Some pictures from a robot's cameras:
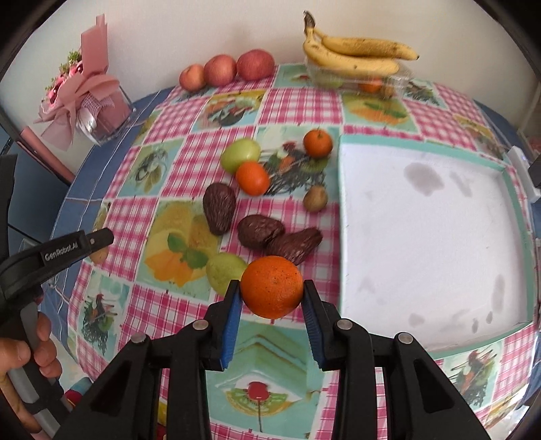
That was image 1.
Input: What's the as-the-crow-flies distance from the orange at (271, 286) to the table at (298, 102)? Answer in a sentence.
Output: Between the orange at (271, 286) and the table at (298, 102), the distance is 0.303 meters.
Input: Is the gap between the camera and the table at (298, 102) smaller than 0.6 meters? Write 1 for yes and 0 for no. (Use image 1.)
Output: 1
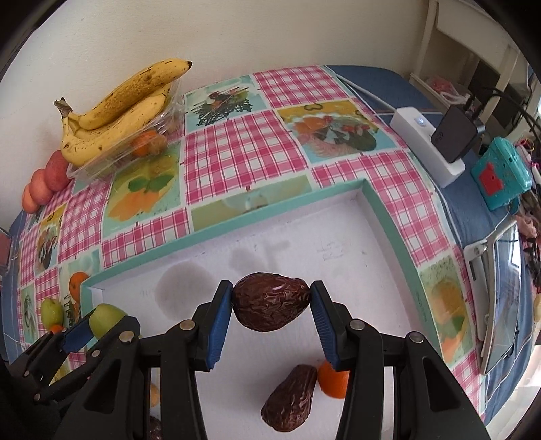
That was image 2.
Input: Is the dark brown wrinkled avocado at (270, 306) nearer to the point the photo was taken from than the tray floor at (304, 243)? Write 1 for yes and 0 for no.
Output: 1
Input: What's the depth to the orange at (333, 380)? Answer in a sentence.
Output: The distance between the lens and the orange at (333, 380) is 0.107 meters.
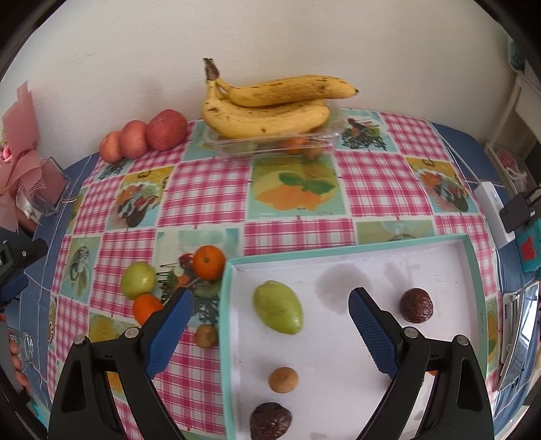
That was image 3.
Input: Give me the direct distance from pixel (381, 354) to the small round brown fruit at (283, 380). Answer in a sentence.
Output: Pixel (381, 354) and the small round brown fruit at (283, 380) are 0.116 meters apart.
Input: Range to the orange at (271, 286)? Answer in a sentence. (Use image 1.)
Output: From where the picture was taken, the orange at (271, 286) is about 0.105 meters away.
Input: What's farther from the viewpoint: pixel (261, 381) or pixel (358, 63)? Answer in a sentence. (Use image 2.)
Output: Given pixel (261, 381) and pixel (358, 63), the farther one from the lens is pixel (358, 63).
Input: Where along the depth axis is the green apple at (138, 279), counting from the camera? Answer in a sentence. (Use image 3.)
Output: From the lens, the green apple at (138, 279) is about 0.193 meters away.
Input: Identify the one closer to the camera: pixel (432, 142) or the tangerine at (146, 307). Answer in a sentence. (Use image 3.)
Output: In the comparison between pixel (432, 142) and the tangerine at (146, 307), the closer to the camera is the tangerine at (146, 307).
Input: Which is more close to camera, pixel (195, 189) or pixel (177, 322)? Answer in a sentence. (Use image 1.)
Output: The nearer to the camera, of pixel (195, 189) and pixel (177, 322), is pixel (177, 322).
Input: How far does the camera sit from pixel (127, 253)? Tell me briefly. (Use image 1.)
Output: Pixel (127, 253) lies at roughly 0.245 meters from the camera.
